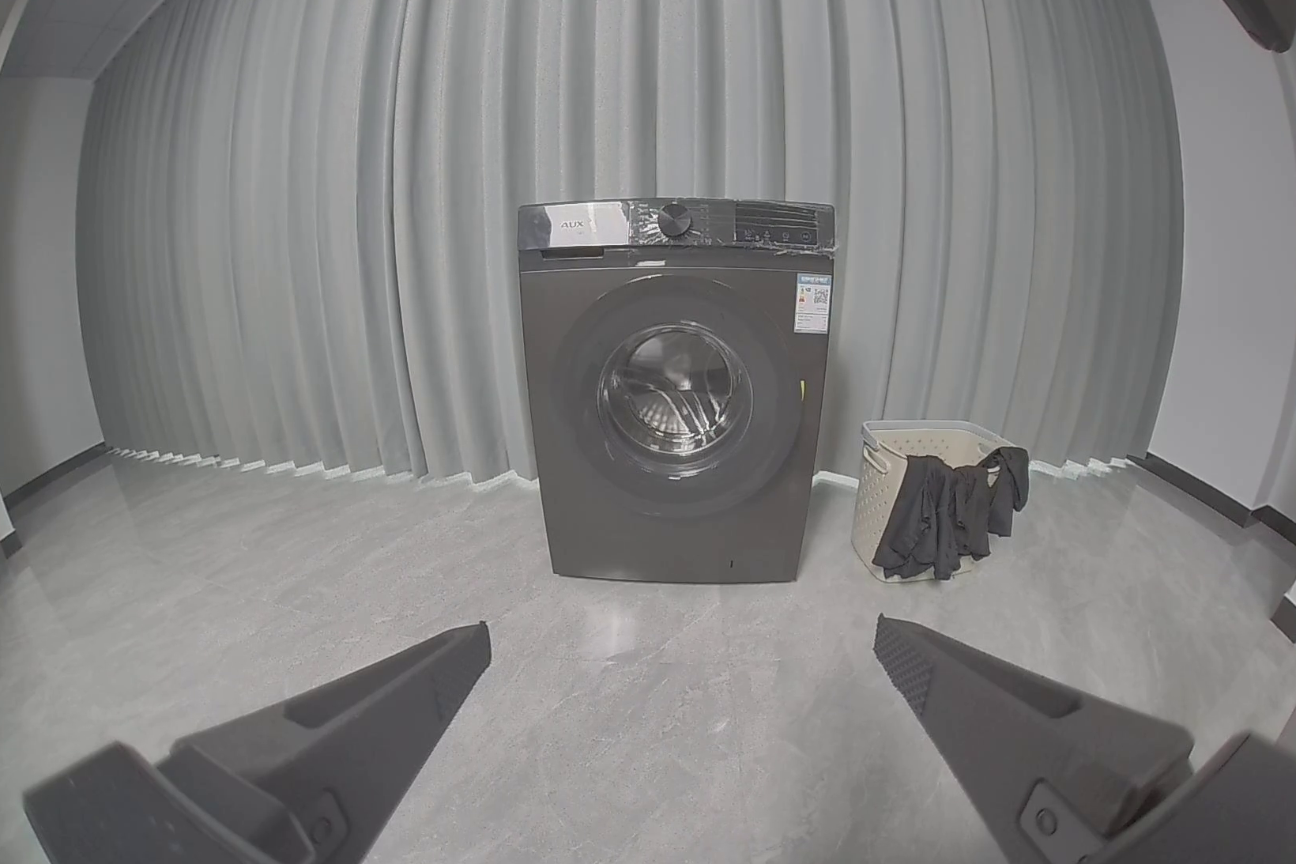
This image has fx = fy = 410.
**Measure the width of the washing machine from the image. (Unit: inches)**
about 23.0 inches

**What is the depth value of the washing machine, in inches?**
about 29.1 inches

**If I drew a straight line from the basket seen at <961, 445> to the washing machine seen at <676, 322>, how long would it be, in inches?**
about 35.6 inches

